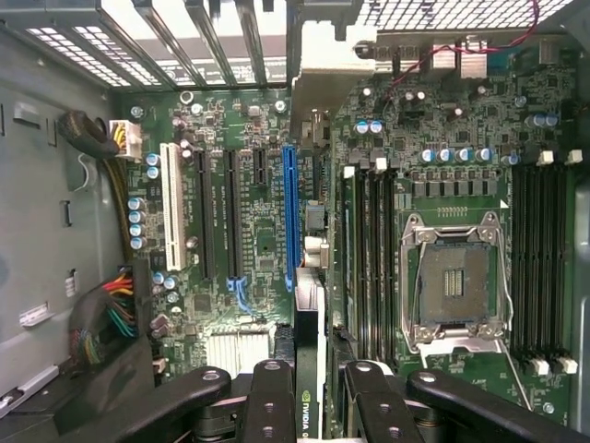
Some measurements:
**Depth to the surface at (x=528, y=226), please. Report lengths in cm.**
25.9 cm

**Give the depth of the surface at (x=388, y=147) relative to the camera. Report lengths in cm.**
25.6 cm

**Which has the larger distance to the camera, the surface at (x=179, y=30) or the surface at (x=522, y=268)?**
the surface at (x=522, y=268)

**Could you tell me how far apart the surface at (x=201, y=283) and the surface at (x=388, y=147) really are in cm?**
16.5 cm

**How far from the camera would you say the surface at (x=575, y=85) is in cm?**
25.6 cm

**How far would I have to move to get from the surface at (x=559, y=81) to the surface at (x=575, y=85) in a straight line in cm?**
1.2 cm

